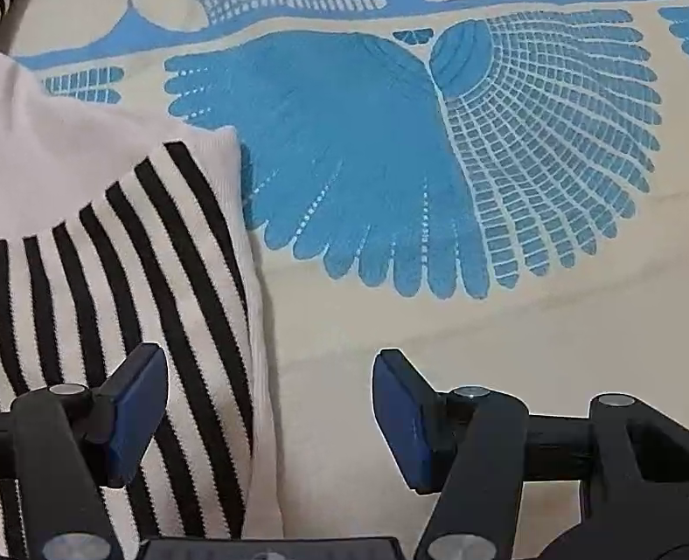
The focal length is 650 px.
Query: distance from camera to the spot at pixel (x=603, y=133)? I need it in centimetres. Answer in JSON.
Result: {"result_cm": 30.7}
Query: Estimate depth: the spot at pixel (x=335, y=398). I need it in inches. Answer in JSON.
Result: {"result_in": 9.7}
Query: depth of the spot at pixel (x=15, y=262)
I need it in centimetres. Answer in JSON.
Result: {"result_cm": 24.3}
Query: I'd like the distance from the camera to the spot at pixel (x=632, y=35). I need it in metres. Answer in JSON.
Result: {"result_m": 0.340}
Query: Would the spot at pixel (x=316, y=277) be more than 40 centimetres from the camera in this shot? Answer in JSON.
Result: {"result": false}
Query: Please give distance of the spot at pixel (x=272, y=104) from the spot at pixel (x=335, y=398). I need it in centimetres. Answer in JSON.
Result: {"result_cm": 14.5}
